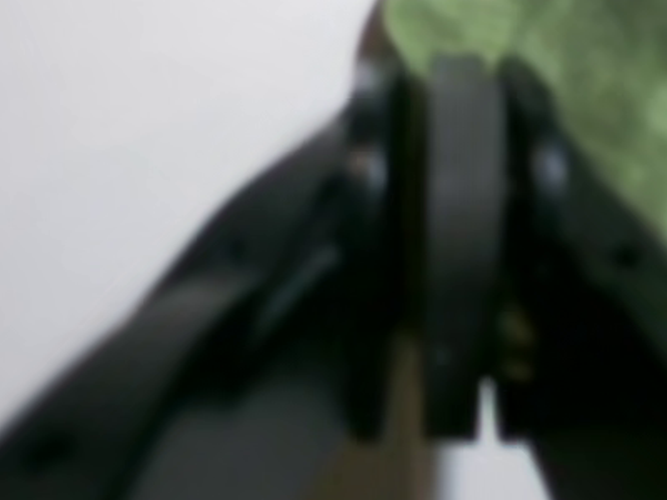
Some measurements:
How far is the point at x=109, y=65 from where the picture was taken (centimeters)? The depth is 11.3 centimetres.
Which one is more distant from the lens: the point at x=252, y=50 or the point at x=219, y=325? the point at x=252, y=50
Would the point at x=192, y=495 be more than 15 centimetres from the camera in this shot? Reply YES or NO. NO
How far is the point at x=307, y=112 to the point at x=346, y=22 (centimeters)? The distance is about 1.2 centimetres.
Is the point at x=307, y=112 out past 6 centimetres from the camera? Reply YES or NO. YES
